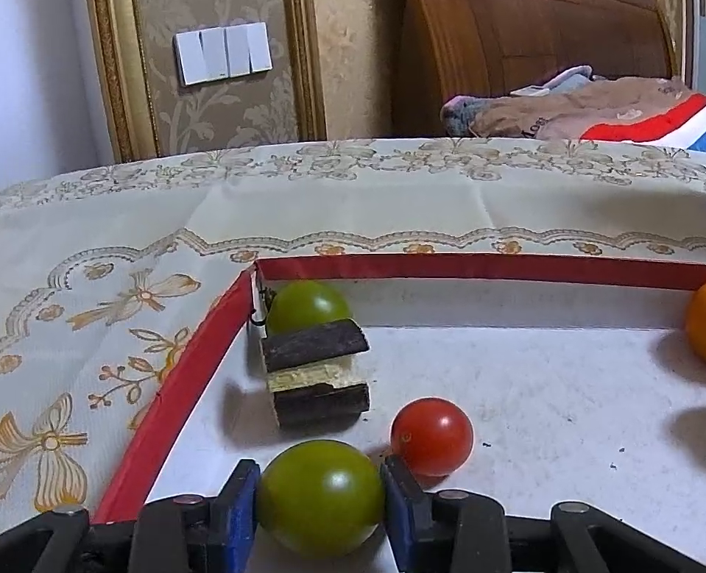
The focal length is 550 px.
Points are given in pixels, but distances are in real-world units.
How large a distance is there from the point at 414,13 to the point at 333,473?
1149 millimetres

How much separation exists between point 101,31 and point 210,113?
0.24 m

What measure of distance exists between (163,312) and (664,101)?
1.60 m

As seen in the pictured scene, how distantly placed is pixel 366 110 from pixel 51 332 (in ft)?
3.30

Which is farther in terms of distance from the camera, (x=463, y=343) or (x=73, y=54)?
(x=73, y=54)

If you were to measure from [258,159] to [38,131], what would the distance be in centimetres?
50.0

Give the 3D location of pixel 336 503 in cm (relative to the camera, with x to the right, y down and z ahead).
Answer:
(-0.4, 5.2, 12.5)

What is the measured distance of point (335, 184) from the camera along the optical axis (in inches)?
17.44

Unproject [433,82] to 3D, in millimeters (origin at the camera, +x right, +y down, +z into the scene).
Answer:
(173, -434, 1103)

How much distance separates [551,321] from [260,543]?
0.532ft

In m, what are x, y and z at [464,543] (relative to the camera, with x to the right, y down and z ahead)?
(0.019, 0.042, 0.083)

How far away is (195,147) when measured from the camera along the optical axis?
0.90m

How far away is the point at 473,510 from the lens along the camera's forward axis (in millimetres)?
97

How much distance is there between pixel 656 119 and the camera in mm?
1185

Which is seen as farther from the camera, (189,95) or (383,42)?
(383,42)

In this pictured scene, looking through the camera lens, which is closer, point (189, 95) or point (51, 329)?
point (51, 329)

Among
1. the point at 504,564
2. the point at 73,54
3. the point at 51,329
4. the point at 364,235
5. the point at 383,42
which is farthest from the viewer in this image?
the point at 383,42

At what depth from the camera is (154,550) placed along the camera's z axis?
0.08 meters

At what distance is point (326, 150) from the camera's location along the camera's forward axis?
0.54m

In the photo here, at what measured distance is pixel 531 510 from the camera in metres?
0.16

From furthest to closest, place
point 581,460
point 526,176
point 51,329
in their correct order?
point 526,176
point 51,329
point 581,460

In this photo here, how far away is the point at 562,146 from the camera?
21.49 inches

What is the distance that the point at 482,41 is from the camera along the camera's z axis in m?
1.20
